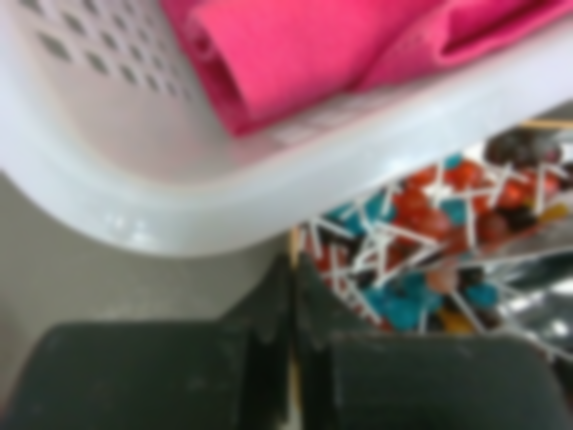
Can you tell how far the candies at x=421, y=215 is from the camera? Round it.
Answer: 16 cm
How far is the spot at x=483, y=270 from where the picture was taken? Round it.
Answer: 16 cm
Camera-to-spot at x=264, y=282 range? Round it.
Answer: 11 cm
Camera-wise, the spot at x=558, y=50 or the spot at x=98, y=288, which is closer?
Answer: the spot at x=558, y=50
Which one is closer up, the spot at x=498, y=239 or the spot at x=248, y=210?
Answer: the spot at x=248, y=210
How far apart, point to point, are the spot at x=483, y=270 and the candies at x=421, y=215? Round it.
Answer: 4 cm
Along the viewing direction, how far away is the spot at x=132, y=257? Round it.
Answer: 17 cm
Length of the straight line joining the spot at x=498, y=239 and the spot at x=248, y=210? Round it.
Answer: 14 cm
